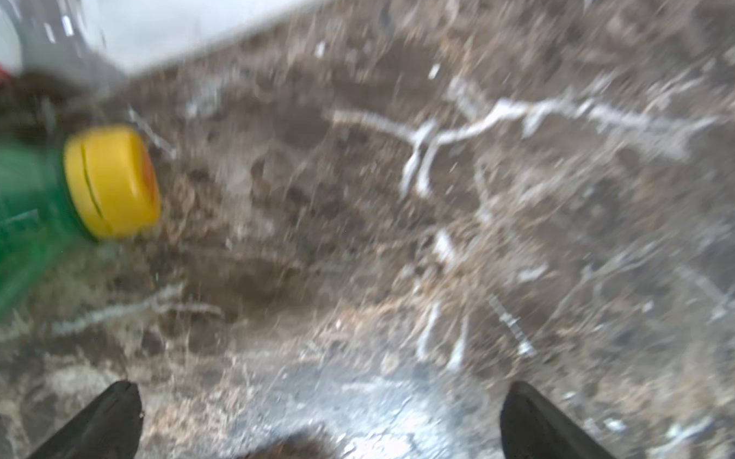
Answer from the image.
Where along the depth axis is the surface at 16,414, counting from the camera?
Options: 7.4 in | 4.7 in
4.7 in
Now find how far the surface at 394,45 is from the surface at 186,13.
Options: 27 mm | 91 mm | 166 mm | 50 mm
91 mm
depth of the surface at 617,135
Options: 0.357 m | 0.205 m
0.205 m
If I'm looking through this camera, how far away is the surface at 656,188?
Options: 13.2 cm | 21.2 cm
21.2 cm
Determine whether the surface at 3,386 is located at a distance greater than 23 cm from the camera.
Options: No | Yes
No
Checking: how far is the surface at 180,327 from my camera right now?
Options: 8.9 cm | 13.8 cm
13.8 cm
